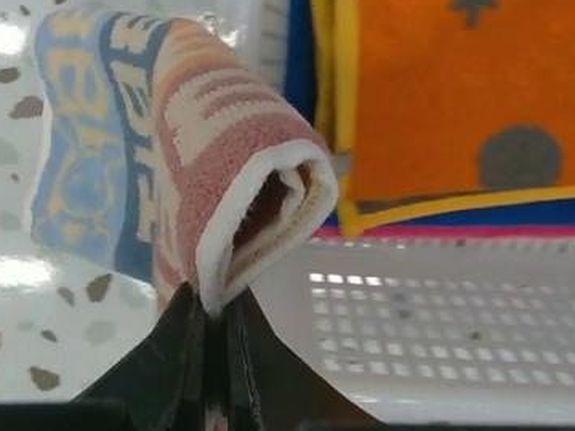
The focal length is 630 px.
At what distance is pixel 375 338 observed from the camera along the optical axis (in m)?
0.31

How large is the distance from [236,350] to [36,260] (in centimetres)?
28.7

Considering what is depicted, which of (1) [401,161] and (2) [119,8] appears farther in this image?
(2) [119,8]

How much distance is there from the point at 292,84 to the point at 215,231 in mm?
187

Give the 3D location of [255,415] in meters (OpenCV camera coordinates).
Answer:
(-0.004, 0.023, 0.072)

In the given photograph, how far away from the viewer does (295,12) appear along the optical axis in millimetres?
282

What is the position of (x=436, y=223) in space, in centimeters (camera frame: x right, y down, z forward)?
(7.3, 0.4, 32.3)

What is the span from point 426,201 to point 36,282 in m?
0.22

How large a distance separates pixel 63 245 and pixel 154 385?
273 mm

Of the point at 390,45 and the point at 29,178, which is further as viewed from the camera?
the point at 29,178

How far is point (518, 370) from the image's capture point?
0.30 meters

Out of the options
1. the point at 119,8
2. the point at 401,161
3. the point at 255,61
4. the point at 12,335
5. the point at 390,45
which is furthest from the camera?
the point at 12,335

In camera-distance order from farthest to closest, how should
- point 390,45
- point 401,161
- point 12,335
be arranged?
point 12,335 → point 401,161 → point 390,45

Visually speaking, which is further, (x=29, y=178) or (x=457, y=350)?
(x=29, y=178)

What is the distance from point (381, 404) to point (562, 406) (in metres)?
0.08

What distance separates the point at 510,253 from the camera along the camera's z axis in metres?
0.37

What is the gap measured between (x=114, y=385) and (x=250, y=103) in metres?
0.07

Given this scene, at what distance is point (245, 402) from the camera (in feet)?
0.25

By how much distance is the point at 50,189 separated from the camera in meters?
0.33

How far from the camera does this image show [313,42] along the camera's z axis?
0.924 ft

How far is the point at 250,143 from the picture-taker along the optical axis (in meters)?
0.12

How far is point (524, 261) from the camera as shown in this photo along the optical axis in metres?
0.37

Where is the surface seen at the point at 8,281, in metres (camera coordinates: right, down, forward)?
(-0.162, 0.038, 0.352)
